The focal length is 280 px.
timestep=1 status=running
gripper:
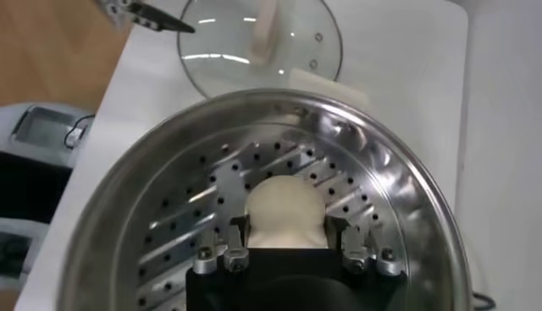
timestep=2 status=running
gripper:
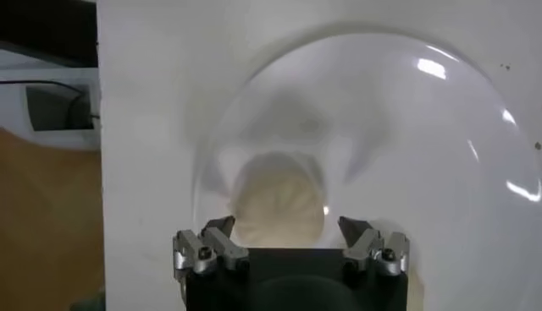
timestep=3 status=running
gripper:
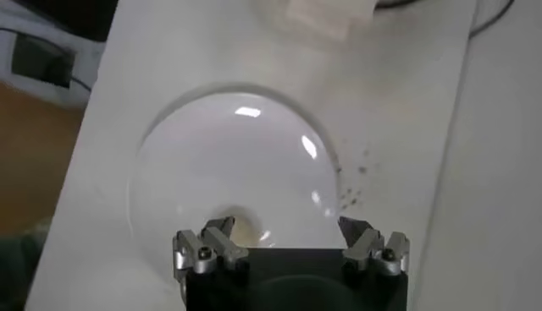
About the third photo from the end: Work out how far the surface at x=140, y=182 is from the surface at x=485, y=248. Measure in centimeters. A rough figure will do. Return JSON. {"value_cm": 46}
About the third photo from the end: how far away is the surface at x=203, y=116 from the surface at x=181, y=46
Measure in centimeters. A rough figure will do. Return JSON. {"value_cm": 26}
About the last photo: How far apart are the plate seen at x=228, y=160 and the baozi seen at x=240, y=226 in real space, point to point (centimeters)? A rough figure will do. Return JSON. {"value_cm": 11}
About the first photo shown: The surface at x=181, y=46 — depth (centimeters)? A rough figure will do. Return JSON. {"value_cm": 45}
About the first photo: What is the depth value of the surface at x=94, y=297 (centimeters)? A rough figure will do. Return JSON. {"value_cm": 21}
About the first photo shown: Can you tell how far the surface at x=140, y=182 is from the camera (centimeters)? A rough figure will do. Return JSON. {"value_cm": 25}
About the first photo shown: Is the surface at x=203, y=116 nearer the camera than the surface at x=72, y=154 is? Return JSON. {"value": true}
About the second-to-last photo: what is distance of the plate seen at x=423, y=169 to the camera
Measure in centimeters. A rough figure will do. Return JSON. {"value_cm": 26}
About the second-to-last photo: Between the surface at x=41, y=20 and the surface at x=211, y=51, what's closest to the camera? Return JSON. {"value": "surface at x=211, y=51"}
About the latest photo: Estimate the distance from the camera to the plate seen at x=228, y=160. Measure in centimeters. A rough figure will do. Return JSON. {"value_cm": 43}
